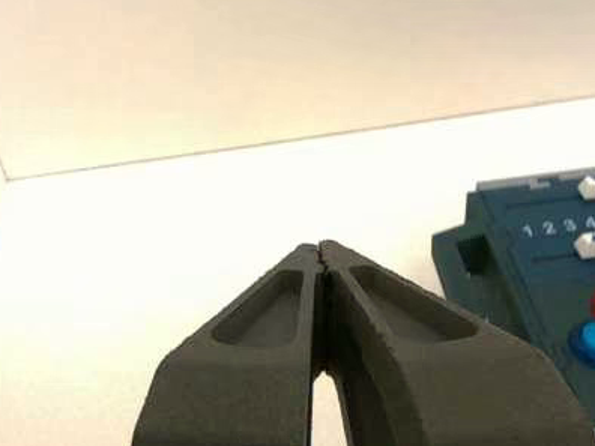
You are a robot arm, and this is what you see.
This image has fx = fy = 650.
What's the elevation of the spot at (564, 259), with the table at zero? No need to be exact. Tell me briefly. Relative to the table, the height of the spot at (564, 259) is 9 cm.
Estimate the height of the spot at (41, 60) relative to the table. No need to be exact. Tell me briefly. The spot at (41, 60) is 13 cm above the table.
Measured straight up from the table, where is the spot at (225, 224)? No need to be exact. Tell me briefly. Measured up from the table, the spot at (225, 224) is at 0 cm.
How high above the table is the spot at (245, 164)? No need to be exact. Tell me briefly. Measured up from the table, the spot at (245, 164) is at 0 cm.
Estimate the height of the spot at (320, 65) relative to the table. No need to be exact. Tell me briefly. Relative to the table, the height of the spot at (320, 65) is 8 cm.
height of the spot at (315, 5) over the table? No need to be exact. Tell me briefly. The spot at (315, 5) is 15 cm above the table.
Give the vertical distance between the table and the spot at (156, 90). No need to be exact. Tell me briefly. Relative to the table, the height of the spot at (156, 90) is 8 cm.
